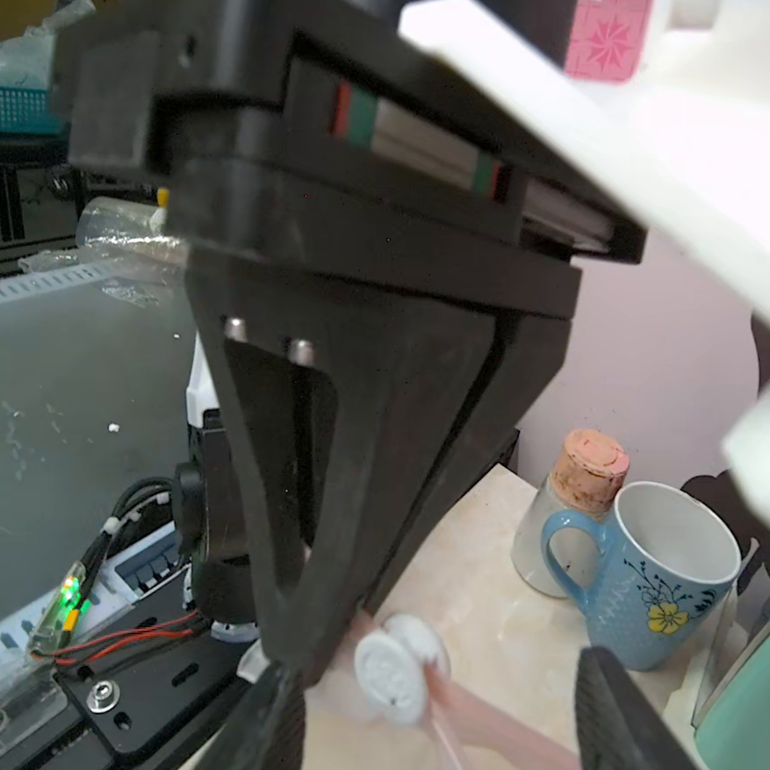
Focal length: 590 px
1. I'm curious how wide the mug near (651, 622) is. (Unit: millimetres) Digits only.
112
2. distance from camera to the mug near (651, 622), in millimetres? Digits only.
371
